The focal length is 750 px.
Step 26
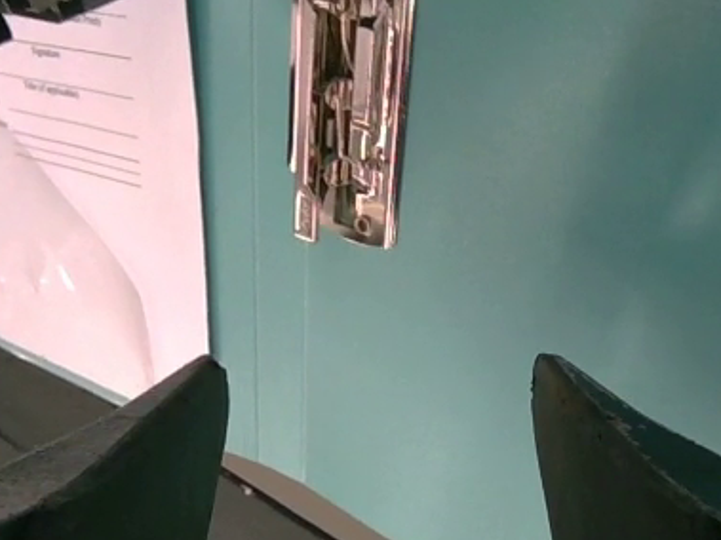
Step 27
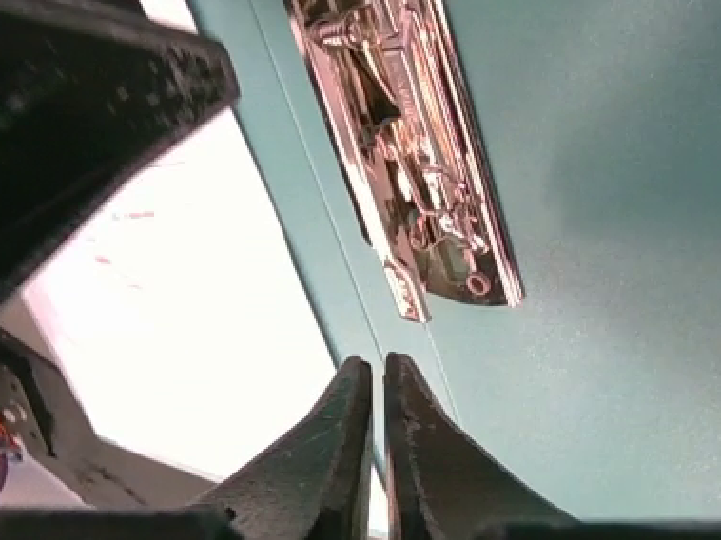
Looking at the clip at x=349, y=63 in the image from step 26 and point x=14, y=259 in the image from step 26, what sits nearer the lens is the clip at x=349, y=63 in the image from step 26.
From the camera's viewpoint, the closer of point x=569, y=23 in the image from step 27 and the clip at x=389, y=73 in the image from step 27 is point x=569, y=23 in the image from step 27.
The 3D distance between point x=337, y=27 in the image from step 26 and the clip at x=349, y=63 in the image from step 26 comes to 1.0 cm.
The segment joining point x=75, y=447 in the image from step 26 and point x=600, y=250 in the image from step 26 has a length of 13.9 cm.
